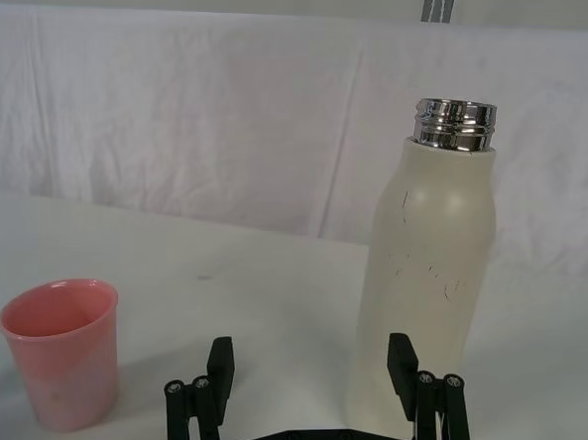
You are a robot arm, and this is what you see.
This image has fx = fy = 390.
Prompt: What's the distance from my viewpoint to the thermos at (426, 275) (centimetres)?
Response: 20.4cm.

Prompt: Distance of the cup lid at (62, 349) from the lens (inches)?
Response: The cup lid at (62, 349) sits about 9.1in away.

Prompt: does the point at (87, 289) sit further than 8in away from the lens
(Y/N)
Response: Y

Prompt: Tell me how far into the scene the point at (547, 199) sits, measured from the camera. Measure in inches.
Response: 22.2in from the camera.

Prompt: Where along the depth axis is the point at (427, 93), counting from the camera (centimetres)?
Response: The depth is 54.8cm.

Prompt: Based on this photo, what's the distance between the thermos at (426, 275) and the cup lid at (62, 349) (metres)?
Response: Looks like 0.214m.

